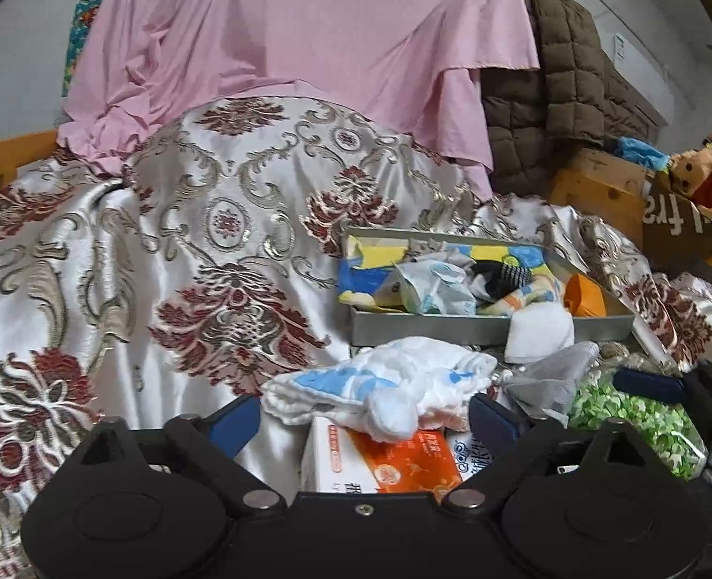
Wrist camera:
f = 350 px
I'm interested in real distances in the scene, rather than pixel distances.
distance from the point at (596, 392) to the point at (567, 197)?

24.9 inches.

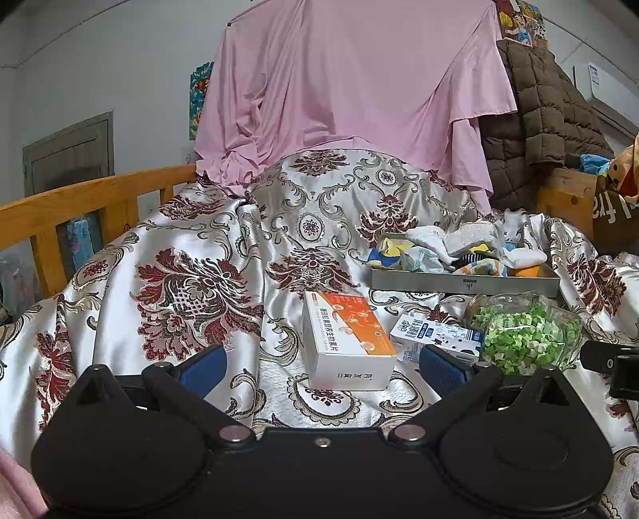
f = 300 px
distance from the point at (494, 233) to the point at (222, 47)?

50.0 inches.

